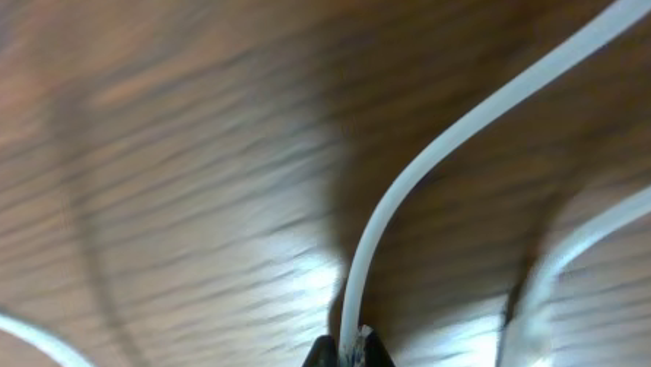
1. Need depth of pixel x=116, y=190 from the camera. Answer in centimetres. No need to be exact. Answer in JSON.
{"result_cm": 10}
2. Compare the depth of pixel x=594, y=193 and pixel x=193, y=272; which is closer to the camera? Answer in JSON.
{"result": "pixel x=594, y=193"}
3. What depth would a depth sensor at the camera report for pixel x=117, y=342? Answer in centimetres. No need to be exact. Answer in JSON.
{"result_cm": 12}
4. Estimate the distance between the camera and pixel x=438, y=15. Answer in centimetres. No need to be exact. Answer in JSON.
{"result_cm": 7}
5. Distance from camera to pixel x=156, y=356 minus distance to pixel x=607, y=82: what is it? Answer in centimetres. No need to be exact. Answer in JSON.
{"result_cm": 5}
6. Please give distance of pixel x=156, y=356 from pixel x=594, y=193. Answer in centimetres. No need to be exact. Answer in JSON.
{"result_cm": 10}
